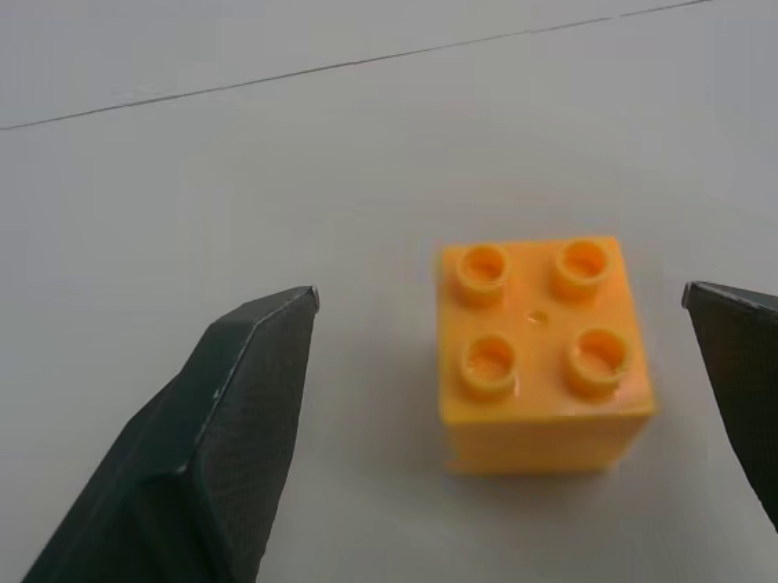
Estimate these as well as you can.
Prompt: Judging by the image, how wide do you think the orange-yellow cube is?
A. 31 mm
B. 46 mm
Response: A.

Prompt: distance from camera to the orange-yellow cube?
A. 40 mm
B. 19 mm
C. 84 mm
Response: C.

